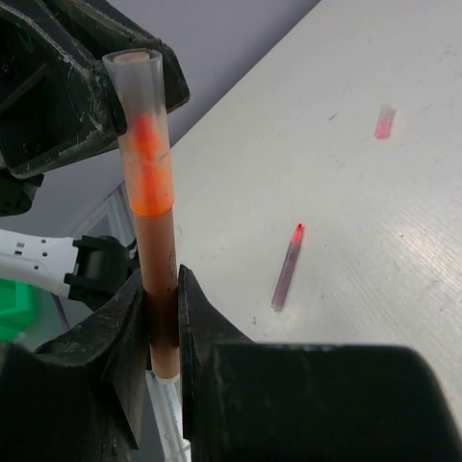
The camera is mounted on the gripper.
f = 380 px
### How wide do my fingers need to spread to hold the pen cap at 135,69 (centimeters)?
1.2 cm

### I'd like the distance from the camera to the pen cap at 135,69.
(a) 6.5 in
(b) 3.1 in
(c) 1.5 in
b

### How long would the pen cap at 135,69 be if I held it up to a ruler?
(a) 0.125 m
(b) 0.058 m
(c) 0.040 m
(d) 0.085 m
c

